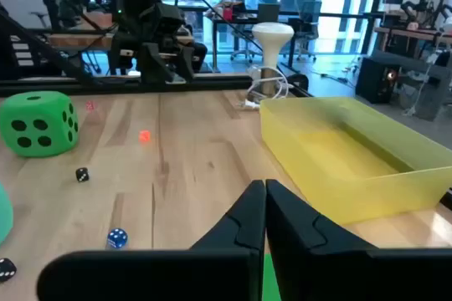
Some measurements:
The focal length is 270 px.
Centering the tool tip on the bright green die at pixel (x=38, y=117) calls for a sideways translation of 295 millimetres left.
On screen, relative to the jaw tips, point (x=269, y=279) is lower.
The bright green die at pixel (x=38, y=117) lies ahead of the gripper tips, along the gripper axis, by 267 millimetres.
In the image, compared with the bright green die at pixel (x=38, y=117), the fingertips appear lower.
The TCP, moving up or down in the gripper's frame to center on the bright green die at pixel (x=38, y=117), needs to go 34 millimetres down.
